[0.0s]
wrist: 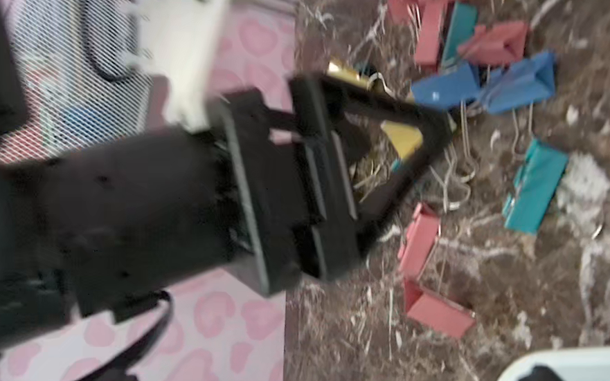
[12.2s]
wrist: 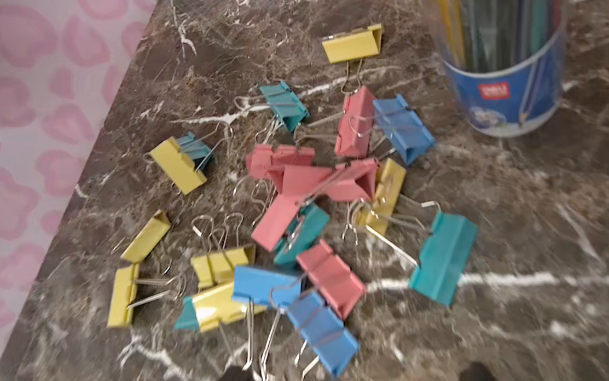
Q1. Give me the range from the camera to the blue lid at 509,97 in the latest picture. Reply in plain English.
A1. Roughly 19.1 centimeters.

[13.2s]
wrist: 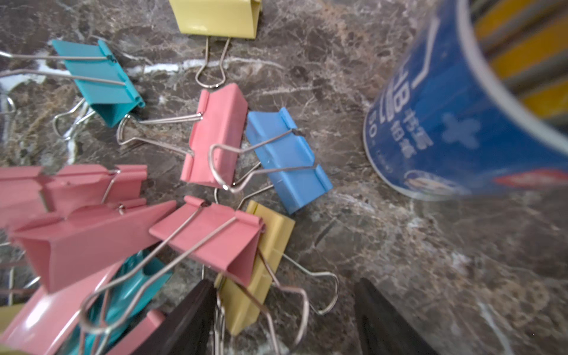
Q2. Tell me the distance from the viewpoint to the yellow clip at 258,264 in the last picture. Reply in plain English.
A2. Maybe 9.3 centimeters.

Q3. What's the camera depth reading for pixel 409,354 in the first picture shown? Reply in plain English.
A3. Close to 39.6 centimeters.

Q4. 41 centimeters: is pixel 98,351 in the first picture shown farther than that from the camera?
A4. yes

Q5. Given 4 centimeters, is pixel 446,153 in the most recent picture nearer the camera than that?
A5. no

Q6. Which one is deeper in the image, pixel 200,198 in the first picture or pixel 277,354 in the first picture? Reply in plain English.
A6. My answer is pixel 277,354 in the first picture.

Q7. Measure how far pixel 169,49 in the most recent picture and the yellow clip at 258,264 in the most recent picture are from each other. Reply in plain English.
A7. Roughly 14.1 centimeters.

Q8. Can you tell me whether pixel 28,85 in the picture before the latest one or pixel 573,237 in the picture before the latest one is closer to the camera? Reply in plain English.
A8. Pixel 573,237 in the picture before the latest one is closest.

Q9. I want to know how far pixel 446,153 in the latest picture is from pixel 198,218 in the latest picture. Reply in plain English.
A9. Straight line: 10.3 centimeters.

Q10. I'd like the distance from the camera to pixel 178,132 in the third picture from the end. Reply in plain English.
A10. It's roughly 17.0 centimeters from the lens.

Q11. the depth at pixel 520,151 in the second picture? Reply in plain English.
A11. Maybe 22.4 centimeters.

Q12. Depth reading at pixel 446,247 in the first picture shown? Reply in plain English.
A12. The depth is 36.6 centimeters.

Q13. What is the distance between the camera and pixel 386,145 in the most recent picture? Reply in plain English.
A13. 8.9 centimeters or so.

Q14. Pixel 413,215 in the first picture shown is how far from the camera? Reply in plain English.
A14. Roughly 39.3 centimeters.

